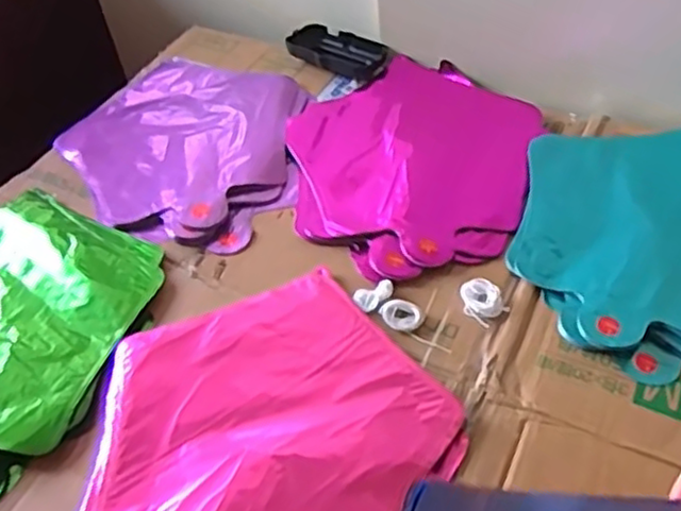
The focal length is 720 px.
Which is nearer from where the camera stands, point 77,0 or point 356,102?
point 356,102

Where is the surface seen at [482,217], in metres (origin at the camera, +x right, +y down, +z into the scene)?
(0.119, -0.033, 0.611)

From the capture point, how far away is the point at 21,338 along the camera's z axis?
1.831 feet

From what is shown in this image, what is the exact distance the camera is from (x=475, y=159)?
66.0 cm

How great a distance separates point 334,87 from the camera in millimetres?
757

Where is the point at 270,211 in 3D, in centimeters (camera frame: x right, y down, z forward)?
(-6.2, -3.9, 63.9)

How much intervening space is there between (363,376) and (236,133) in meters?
0.30

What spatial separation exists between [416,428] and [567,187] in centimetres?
25.8

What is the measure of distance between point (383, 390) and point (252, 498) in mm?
111

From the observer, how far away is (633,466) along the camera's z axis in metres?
0.47

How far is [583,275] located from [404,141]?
213mm

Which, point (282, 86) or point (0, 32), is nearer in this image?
point (282, 86)

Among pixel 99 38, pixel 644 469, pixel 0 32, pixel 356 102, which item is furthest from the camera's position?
pixel 99 38

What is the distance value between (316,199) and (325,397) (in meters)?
0.20

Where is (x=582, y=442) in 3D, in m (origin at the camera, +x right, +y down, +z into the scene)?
(0.156, 0.119, 0.479)

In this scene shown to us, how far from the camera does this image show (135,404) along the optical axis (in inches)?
20.21

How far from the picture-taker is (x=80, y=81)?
3.780ft

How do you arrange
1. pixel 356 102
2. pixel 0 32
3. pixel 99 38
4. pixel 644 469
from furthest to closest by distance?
pixel 99 38 > pixel 0 32 > pixel 356 102 > pixel 644 469

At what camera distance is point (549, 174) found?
62.8 centimetres

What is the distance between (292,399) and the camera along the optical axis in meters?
0.51

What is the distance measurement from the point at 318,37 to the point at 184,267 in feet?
1.14

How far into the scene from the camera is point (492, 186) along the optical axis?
25.03 inches
